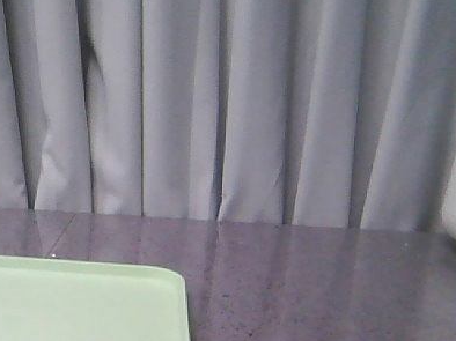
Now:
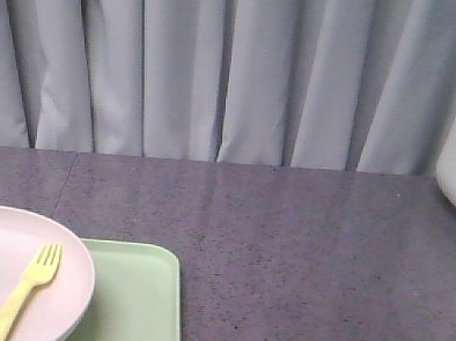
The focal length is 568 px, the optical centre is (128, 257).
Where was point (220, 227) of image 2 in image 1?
[225, 262]
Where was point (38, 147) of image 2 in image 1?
[37, 208]
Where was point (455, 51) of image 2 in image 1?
[444, 106]
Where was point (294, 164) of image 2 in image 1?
[296, 222]
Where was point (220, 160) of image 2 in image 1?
[220, 219]
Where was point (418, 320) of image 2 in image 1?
[450, 333]
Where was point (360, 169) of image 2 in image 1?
[363, 226]
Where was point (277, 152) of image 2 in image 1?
[277, 210]
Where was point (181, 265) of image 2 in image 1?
[186, 288]
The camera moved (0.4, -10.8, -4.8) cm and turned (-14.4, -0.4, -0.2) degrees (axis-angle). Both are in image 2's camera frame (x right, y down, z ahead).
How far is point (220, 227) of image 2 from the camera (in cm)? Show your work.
Same point in image 1: (225, 262)
Lens distortion: small
With the camera's turn undone = (225, 262) rotated by (14.4, 0.4, 0.2) degrees = (232, 117)
Shift in y = 117 - 227 = -110 px
Pixels from centre = 117 - 257 = -140 px
Depth = (focal length × move down - pixels from centre × move ahead) / shift = (568 × (-10.8) - (-140) × (-4.8)) / (-110) = (-6134.4 - 672) / (-110) = -6806.4 / (-110) = 61.9 cm
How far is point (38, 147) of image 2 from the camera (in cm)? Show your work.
Same point in image 1: (37, 208)
Lens distortion: small
With the camera's turn undone = (37, 208) rotated by (14.4, 0.4, 0.2) degrees = (37, 58)
Shift in y = 58 - 147 = -89 px
Pixels from centre = 58 - 257 = -199 px
Depth = (focal length × move down - pixels from centre × move ahead) / shift = (568 × (-10.8) - (-199) × (-4.8)) / (-89) = (-6134.4 - 955.2) / (-89) = -7089.6 / (-89) = 79.7 cm
